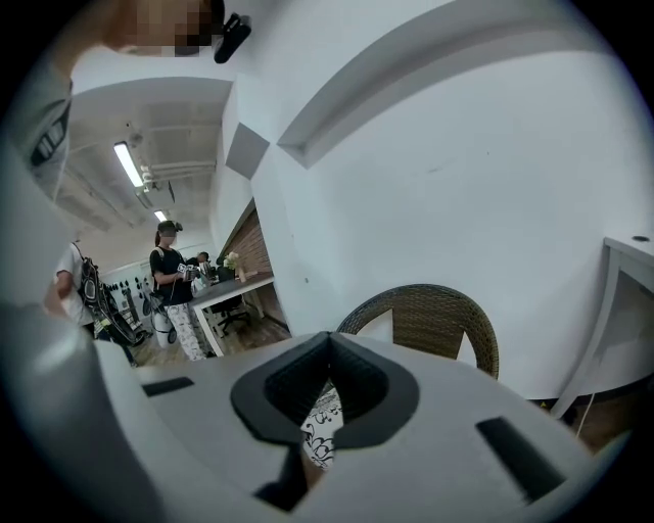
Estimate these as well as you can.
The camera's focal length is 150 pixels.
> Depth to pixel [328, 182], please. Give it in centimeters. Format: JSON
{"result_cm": 70.6}
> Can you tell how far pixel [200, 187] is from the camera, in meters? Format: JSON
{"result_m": 2.988}
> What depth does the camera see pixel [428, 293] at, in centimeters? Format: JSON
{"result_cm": 46.4}
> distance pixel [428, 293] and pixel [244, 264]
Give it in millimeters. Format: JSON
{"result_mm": 2569}
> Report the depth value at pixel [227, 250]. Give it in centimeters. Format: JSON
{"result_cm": 323.1}
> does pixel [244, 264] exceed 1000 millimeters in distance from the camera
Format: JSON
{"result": true}
